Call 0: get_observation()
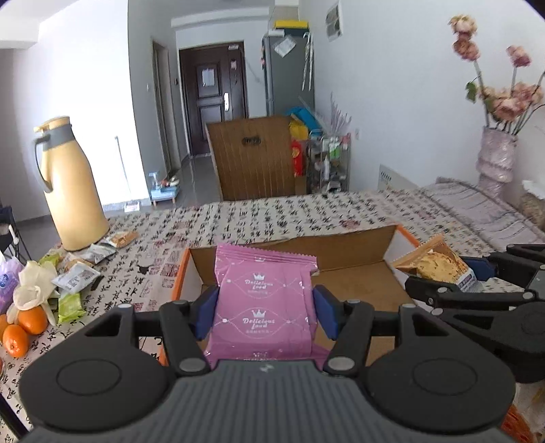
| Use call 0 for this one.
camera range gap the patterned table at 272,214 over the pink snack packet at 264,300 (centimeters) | 43.9 |
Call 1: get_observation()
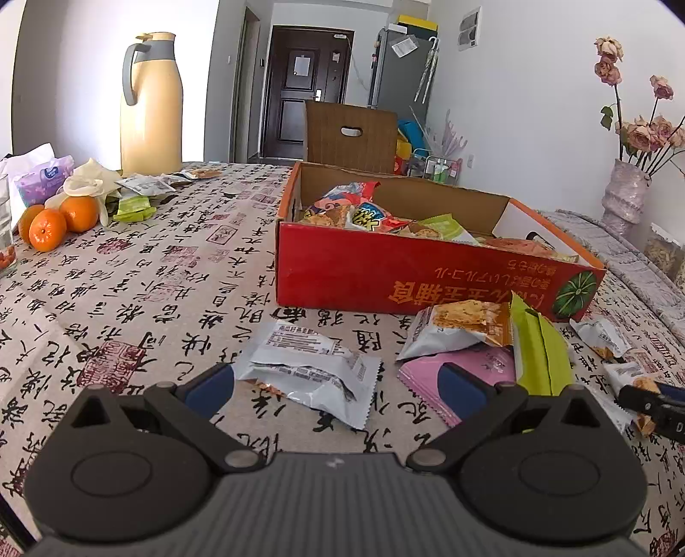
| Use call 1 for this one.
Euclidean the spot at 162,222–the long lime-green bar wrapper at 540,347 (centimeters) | 40.8 |
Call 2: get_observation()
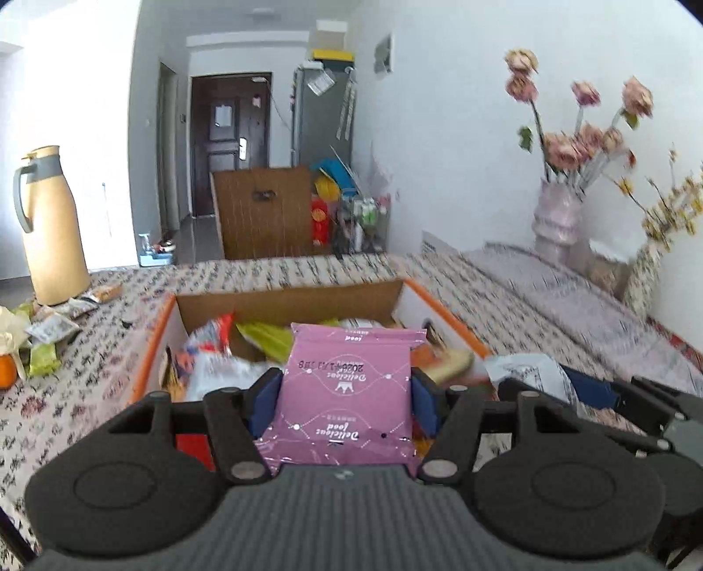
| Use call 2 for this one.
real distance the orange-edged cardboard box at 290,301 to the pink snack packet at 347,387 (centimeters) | 30.2 |
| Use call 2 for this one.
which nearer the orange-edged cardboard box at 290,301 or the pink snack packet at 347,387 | pink snack packet |
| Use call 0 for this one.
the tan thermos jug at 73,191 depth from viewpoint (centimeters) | 43.5 |
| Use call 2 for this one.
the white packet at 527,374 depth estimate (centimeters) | 17.2 |
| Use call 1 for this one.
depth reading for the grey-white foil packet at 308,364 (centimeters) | 17.0 |
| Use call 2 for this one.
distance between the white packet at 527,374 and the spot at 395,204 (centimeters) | 196.3 |
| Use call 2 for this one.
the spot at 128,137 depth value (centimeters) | 198.4 |
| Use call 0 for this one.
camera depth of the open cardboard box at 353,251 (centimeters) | 37.8 |
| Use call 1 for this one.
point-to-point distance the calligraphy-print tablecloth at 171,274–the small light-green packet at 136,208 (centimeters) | 16.3 |
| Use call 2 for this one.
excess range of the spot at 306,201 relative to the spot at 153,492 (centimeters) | 119.0 |
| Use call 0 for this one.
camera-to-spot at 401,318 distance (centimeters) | 8.2 |
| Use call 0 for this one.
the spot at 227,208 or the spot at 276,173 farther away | spot at 276,173 |
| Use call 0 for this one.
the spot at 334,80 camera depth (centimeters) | 199.0 |
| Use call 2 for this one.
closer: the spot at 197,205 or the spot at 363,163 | spot at 363,163 |
